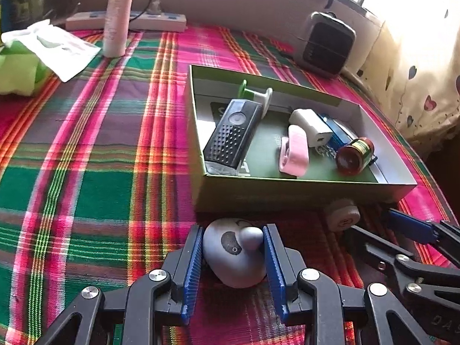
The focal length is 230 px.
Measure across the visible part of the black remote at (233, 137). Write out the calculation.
Physical size ≈ 2.7 cm
Endpoints: (215, 129), (249, 145)
Size in pixels = √((249 − 215)² + (145 − 129)²) = 38 px
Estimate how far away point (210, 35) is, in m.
0.41
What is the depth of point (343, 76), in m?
0.53
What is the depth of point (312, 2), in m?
0.47
